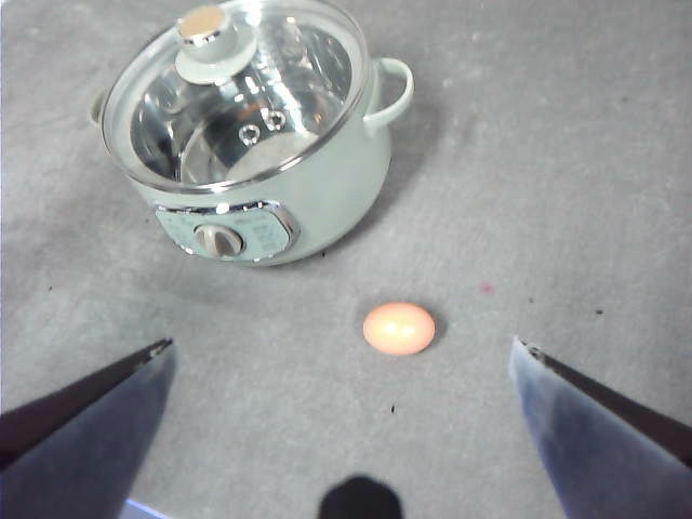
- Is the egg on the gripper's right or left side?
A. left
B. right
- B
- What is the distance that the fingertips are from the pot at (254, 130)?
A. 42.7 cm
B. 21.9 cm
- A
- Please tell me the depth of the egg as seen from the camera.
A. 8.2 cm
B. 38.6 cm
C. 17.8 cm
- B
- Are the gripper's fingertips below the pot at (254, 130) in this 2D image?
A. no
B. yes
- B
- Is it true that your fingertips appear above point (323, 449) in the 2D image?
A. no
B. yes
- B
